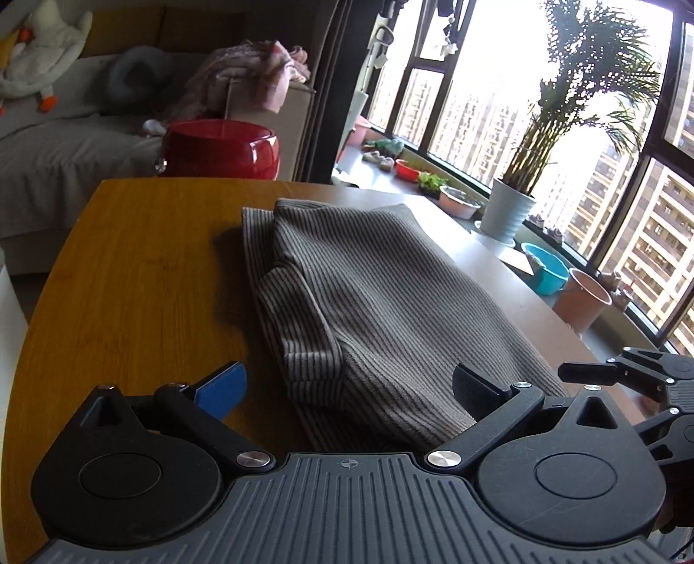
Which is nearest the camera out of pixel (524, 102) and pixel (97, 276)?
pixel (97, 276)

Figure out whether pixel (73, 208) or pixel (410, 323) is nearer the camera.
pixel (410, 323)

Along the viewing direction, how far away is pixel (118, 358), in m? No need to be exact.
around 0.16 m

which one is more distant pixel (416, 511) or pixel (600, 308)
pixel (600, 308)

